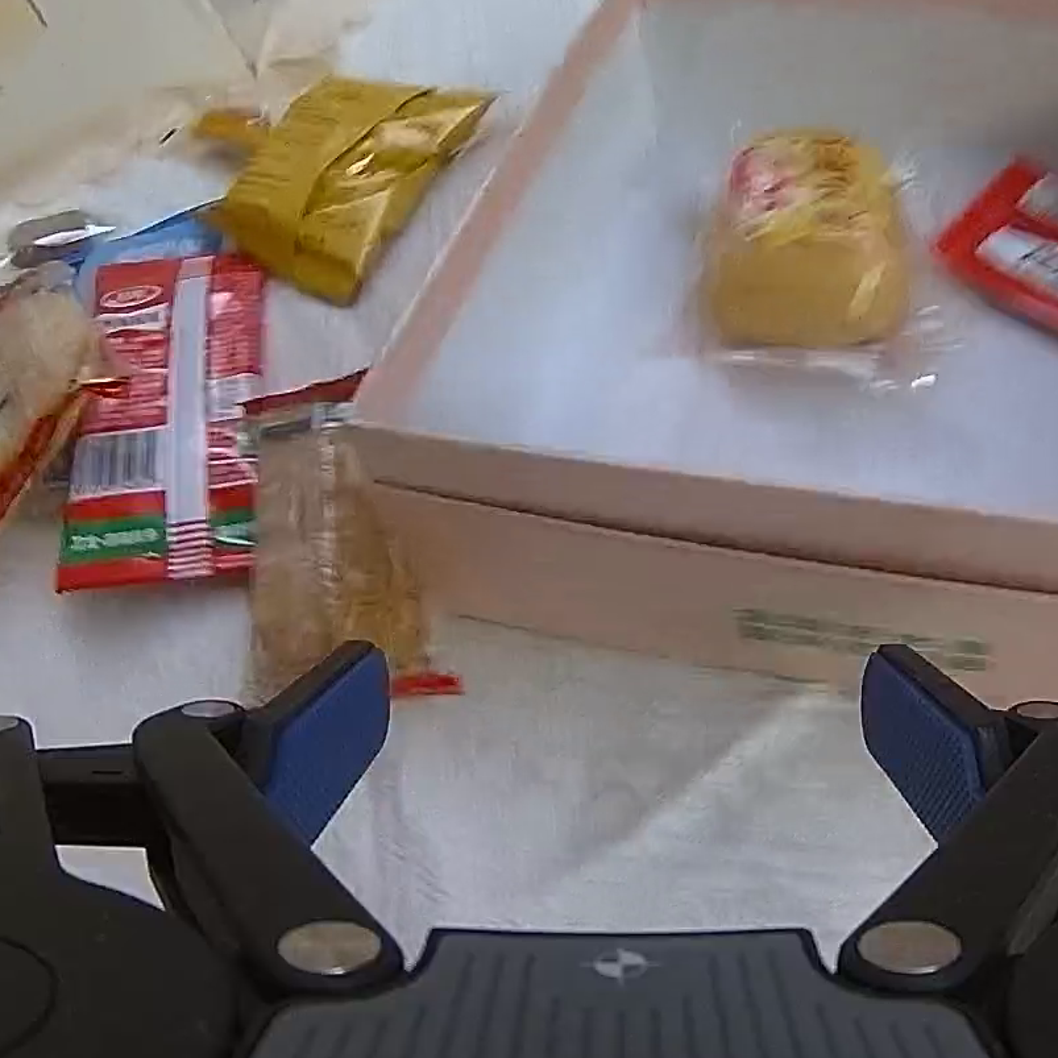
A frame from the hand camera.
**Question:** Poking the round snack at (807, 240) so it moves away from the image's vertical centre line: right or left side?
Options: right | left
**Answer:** left

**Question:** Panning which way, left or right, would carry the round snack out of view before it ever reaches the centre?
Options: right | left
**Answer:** left

